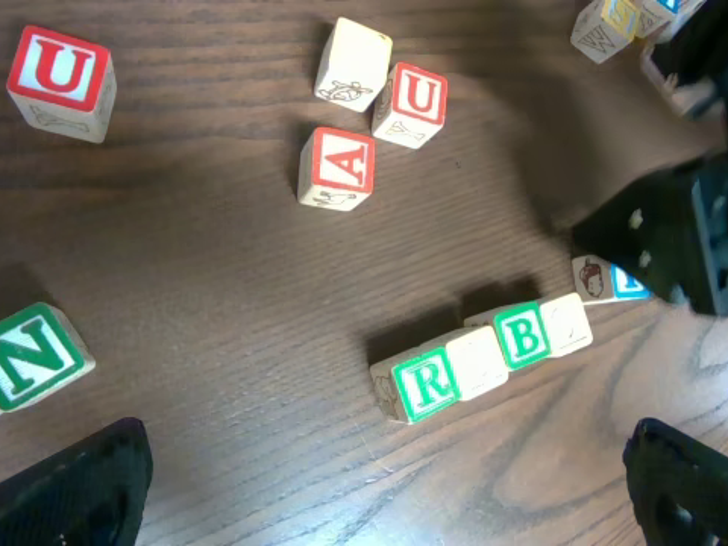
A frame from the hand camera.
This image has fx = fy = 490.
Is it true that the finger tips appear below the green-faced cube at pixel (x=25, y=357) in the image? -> yes
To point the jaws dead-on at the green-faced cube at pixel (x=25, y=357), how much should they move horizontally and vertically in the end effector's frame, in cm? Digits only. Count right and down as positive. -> -12.7, 3.1
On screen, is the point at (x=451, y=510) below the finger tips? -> yes
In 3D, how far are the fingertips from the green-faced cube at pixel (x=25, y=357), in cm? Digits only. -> 14.9
